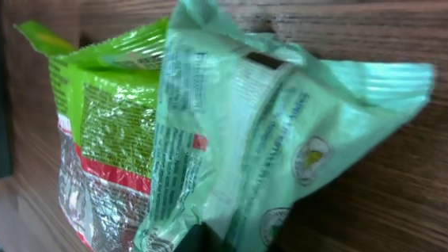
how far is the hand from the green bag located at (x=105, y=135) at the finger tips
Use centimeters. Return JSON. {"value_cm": 8.1}
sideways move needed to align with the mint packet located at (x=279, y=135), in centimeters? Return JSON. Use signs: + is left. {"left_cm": -1.2}
